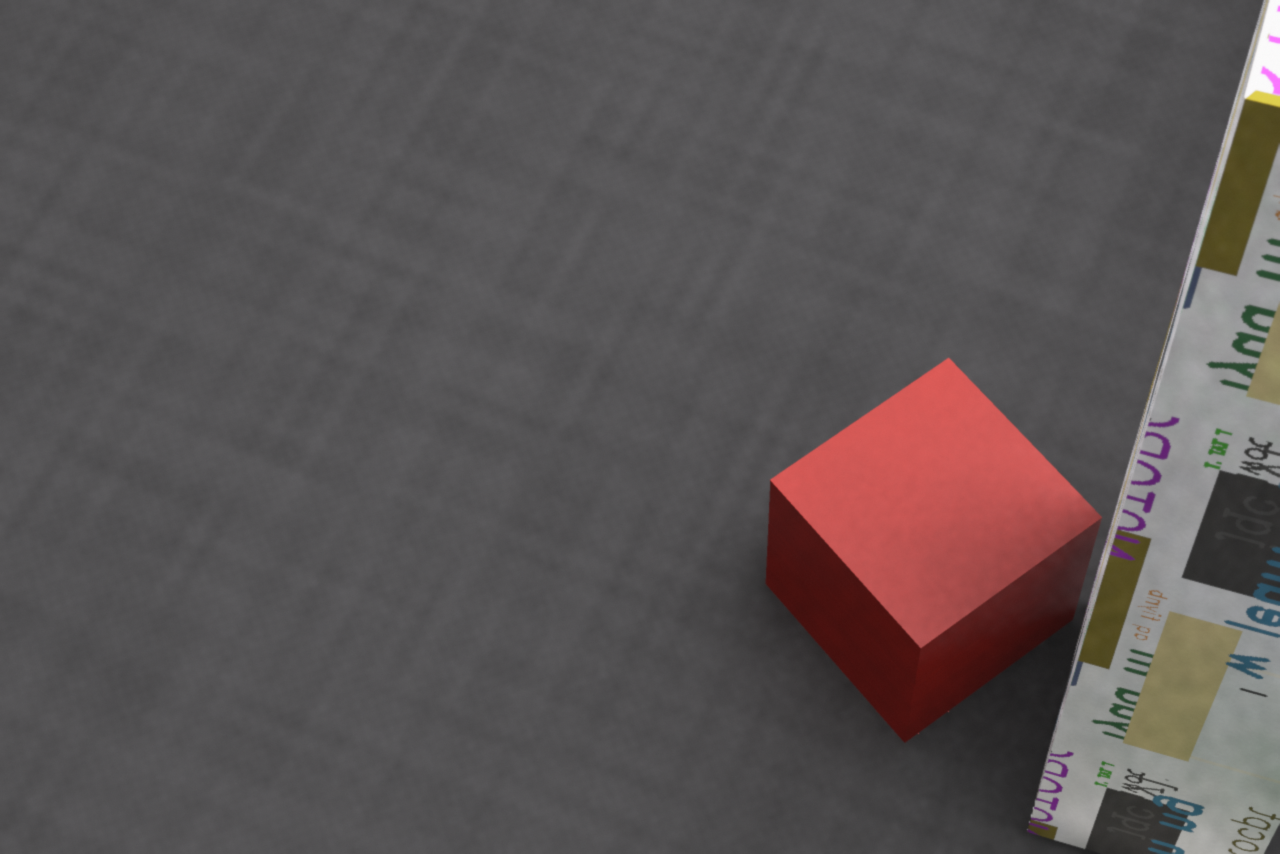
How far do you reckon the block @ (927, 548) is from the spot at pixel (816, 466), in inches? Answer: 0.9 in.
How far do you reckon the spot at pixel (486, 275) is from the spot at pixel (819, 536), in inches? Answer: 4.1 in.
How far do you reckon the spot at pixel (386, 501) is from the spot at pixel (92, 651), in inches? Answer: 2.3 in.
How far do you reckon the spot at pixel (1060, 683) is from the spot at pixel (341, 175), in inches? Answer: 6.8 in.
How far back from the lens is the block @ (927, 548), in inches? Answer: 16.7 in.
